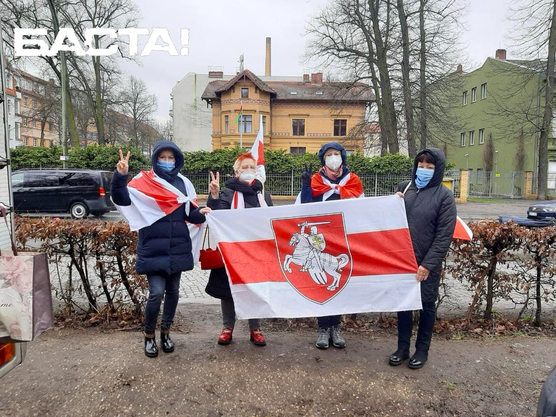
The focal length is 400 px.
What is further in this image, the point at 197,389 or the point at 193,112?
the point at 193,112

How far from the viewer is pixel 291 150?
1825 inches

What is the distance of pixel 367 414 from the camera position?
9.46 ft

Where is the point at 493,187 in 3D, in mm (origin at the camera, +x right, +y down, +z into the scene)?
(17303, -1690, 32219)

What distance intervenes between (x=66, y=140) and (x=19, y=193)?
29.2 feet

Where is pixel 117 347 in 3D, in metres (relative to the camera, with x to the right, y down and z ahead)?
(-1.51, 1.30, 3.77)

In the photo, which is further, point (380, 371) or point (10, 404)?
point (380, 371)

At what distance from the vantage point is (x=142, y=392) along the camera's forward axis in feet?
9.98

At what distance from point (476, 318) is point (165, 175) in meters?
3.82

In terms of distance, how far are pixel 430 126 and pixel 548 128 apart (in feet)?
26.7

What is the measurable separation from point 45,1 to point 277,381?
1186 inches

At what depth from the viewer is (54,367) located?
3.42 metres

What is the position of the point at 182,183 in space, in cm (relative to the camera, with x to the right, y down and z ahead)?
(-92, -25, 387)

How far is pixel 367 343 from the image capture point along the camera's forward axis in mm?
4070

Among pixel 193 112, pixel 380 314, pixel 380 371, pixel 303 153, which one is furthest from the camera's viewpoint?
pixel 193 112

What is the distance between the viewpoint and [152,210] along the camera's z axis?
358 centimetres

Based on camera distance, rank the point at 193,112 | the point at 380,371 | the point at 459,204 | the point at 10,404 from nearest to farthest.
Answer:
the point at 10,404
the point at 380,371
the point at 459,204
the point at 193,112

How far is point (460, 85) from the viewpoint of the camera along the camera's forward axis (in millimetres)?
27625

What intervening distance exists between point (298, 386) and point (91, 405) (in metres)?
1.54

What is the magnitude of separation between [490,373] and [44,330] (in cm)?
353

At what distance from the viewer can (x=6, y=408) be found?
285 cm

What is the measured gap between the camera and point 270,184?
26.0 meters

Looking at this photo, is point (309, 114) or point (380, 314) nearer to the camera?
point (380, 314)
